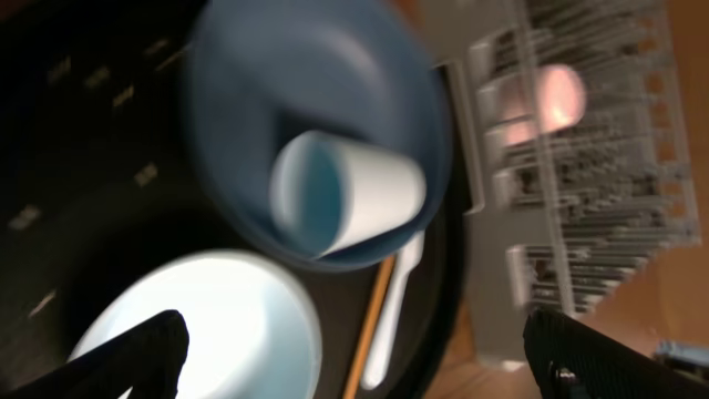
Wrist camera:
Advance the TCP 8.5cm along its approach direction: would it remain short of the wooden chopstick? (Y/N) Y
sideways offset the wooden chopstick vs gripper
Use centimetres. 1.5 right
